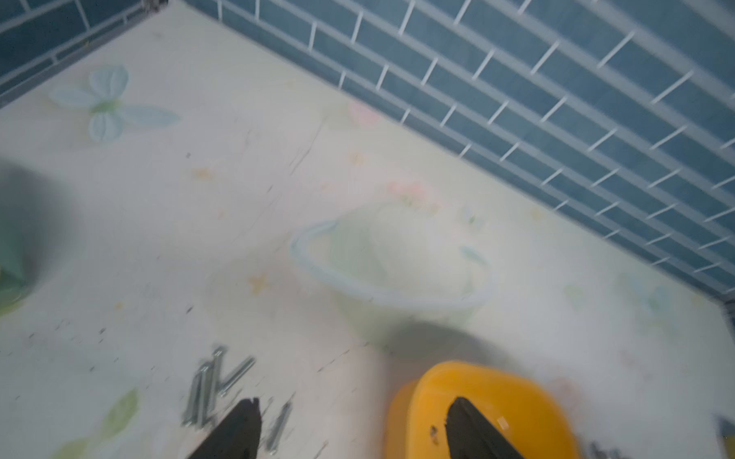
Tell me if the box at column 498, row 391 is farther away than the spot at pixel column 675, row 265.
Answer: No.
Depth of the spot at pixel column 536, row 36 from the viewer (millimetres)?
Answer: 379 millimetres.
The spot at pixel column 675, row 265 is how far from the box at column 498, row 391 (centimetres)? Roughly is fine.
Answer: 60 centimetres.
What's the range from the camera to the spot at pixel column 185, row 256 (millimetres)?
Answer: 245 millimetres.
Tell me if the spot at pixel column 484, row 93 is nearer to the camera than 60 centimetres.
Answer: Yes.
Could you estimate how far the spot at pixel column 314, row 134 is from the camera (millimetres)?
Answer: 384 millimetres.
